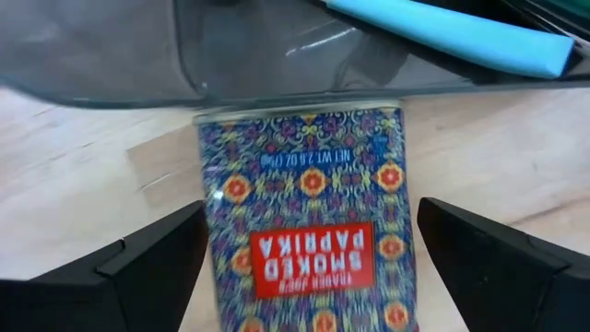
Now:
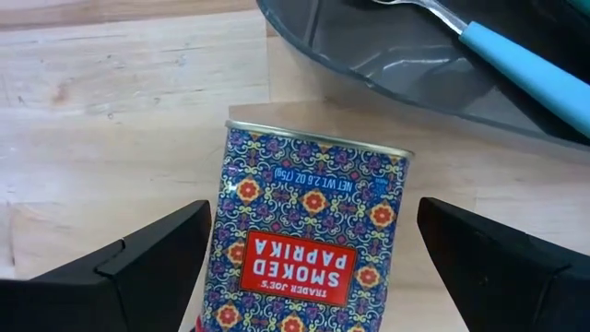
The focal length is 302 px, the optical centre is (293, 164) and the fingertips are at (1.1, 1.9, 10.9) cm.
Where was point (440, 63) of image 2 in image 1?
[331, 40]
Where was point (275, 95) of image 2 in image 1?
[166, 125]
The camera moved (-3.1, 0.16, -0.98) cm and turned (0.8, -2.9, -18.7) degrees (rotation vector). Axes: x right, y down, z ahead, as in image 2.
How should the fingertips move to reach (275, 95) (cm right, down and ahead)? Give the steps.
In image 1: (166, 125)
Lens distortion: small
Without the rotation = (166, 125) rotated by (-0.8, 2.9, 18.7) degrees = (202, 94)
Disparity in x = 202 - 275 = -73 px
Pixels from centre = 202 - 293 = -91 px
Depth = (focal length * move right - pixels from centre * move ahead) / disparity = (302 * (-3.1) - (-91) * (-0.98)) / (-73) = (-936.2 - 89.18) / (-73) = -1025.38 / (-73) = 14.0 cm
Right of the camera = (x - centre x) * depth / focal length = (275 - 293) * 14.0 / 302 = -0.8 cm
Down from the camera = (y - centre y) * depth / focal length = (95 - 164) * 14.0 / 302 = -3.2 cm
From the fingertips = (right, down, depth) - fingertips = (-0.8, -3.2, 14.0) - (1.1, 1.9, 10.9) = (-1.9, -5.1, 3.1) cm
Would closing now pinch that exact spot? no
